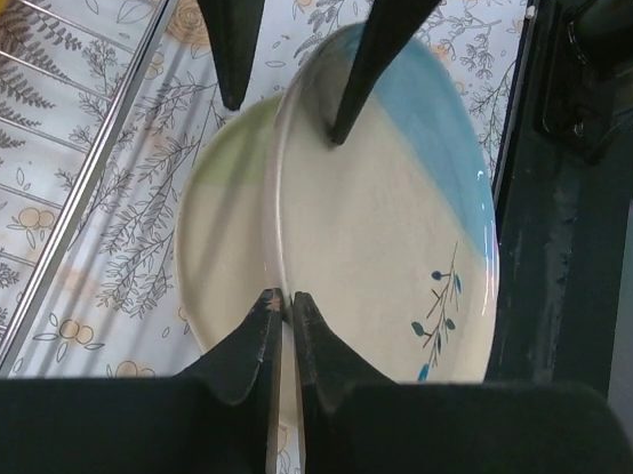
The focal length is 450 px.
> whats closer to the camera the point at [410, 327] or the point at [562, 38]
the point at [410, 327]
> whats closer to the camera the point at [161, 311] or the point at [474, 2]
the point at [161, 311]
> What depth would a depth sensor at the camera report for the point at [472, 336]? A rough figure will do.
roughly 254 millimetres
